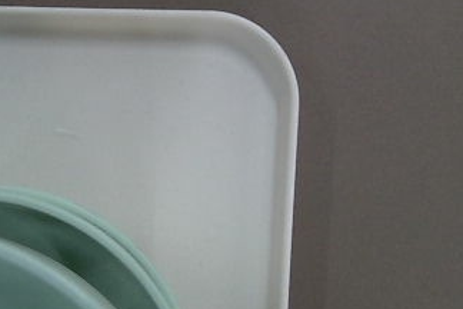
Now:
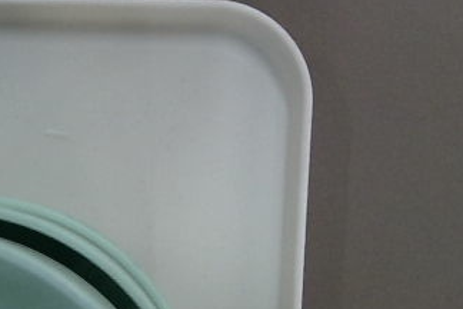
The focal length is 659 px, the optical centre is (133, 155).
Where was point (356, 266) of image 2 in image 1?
[339, 256]
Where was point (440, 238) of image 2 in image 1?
[416, 230]
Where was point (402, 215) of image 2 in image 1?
[381, 208]
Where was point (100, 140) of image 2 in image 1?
[105, 139]
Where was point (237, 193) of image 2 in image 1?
[230, 188]
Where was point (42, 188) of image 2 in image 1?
[51, 182]
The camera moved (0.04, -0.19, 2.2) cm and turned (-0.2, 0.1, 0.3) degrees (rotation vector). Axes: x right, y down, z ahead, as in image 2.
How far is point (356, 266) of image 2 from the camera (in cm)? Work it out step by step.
Same point in image 1: (339, 256)
Lens distortion: small
Without the rotation = (339, 256) rotated by (0.2, -0.1, -0.3) degrees = (338, 253)
Disparity in x = 338 - 356 = -18 px
Pixels from centre = 338 - 133 = 205 px
Depth = (focal length * move right - pixels from centre * move ahead) / disparity = (659 * 0.04 - 205 * 2.2) / (-18) = (26.36 - 451) / (-18) = -424.64 / (-18) = 23.6 cm
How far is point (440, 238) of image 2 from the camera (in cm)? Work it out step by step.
Same point in image 1: (416, 230)
Lens distortion: small
Without the rotation = (416, 230) rotated by (0.2, -0.1, -0.3) degrees = (415, 226)
Disparity in x = 415 - 440 = -25 px
Pixels from centre = 415 - 133 = 282 px
Depth = (focal length * move right - pixels from centre * move ahead) / disparity = (659 * 0.04 - 282 * 2.2) / (-25) = (26.36 - 620.4) / (-25) = -594.04 / (-25) = 23.8 cm
